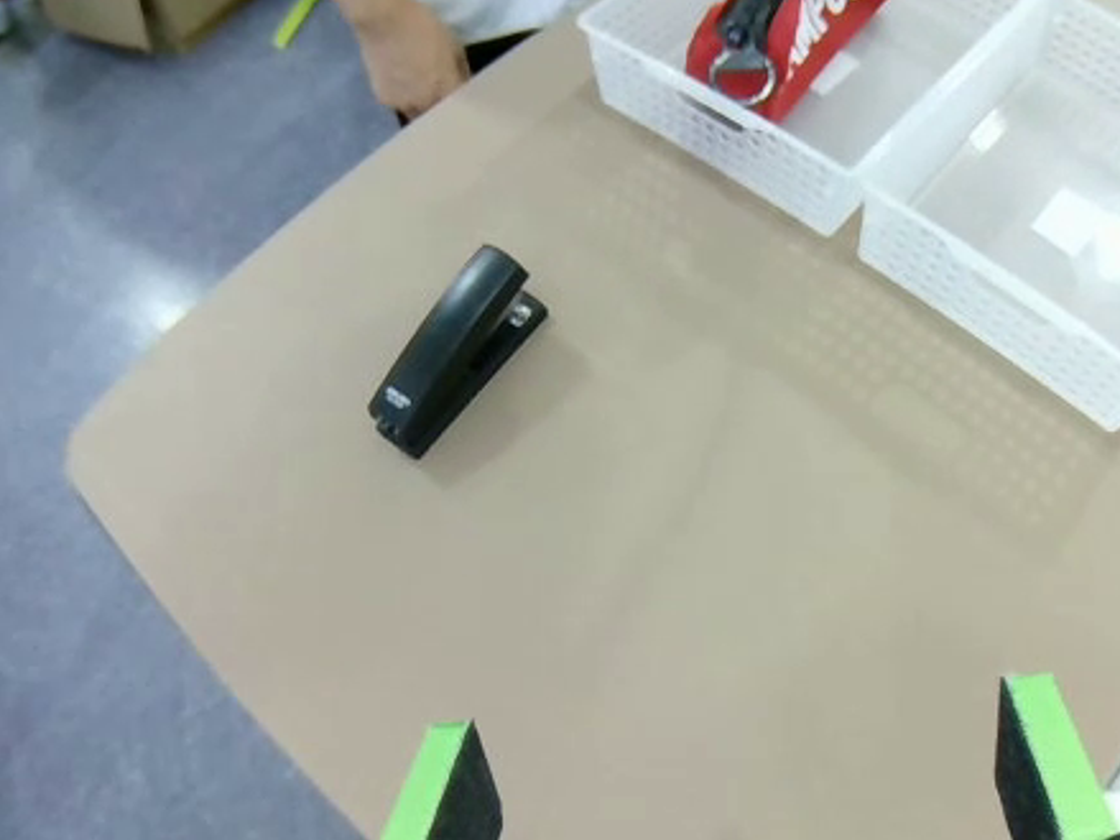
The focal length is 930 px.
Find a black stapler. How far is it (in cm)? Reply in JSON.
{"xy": [483, 317], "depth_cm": 48.7}
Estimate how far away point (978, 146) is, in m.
0.602
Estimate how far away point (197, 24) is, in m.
1.934
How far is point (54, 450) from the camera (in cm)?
153.2
